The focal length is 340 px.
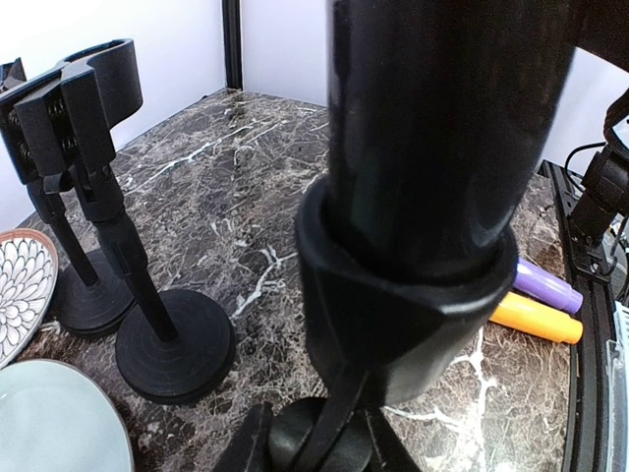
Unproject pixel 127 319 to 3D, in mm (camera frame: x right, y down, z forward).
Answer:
(-160, 73, 266)

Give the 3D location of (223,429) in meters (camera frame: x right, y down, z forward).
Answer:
(-0.063, 0.146, 0.223)

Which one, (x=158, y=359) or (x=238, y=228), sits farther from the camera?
(x=238, y=228)

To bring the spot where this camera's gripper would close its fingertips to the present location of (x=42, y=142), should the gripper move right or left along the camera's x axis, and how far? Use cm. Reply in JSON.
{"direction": "left", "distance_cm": 10.4}

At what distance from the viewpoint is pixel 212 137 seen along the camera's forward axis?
531mm

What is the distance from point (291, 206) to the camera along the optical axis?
1.344 ft

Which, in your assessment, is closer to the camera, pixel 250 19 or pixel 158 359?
pixel 158 359

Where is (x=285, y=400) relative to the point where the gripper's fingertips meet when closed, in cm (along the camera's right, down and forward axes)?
(-1.9, 7.4, 15.1)

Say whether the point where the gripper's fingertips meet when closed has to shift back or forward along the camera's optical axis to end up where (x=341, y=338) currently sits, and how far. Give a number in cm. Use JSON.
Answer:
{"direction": "back", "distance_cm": 2.2}

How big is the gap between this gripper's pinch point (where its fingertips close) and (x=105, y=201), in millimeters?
140

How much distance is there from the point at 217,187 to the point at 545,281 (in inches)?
16.23

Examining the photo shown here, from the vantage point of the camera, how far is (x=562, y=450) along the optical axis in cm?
19.4

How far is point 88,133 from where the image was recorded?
0.344 ft

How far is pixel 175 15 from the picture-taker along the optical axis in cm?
52.2

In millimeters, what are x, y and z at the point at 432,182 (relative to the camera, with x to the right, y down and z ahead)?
(19, -8, 47)

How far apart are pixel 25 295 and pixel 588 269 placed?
2.244 feet

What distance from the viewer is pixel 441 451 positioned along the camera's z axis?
0.210 metres

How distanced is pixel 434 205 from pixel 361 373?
0.044m

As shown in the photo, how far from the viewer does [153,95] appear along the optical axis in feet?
1.859

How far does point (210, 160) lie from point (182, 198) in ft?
0.300

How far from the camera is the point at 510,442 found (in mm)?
209

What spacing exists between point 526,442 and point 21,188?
688mm

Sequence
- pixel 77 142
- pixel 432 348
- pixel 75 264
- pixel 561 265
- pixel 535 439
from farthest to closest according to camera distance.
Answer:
pixel 561 265 → pixel 75 264 → pixel 535 439 → pixel 77 142 → pixel 432 348

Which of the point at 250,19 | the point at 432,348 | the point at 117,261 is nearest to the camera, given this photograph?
the point at 432,348

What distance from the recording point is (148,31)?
1.605 feet

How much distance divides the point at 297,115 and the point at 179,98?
0.262 meters
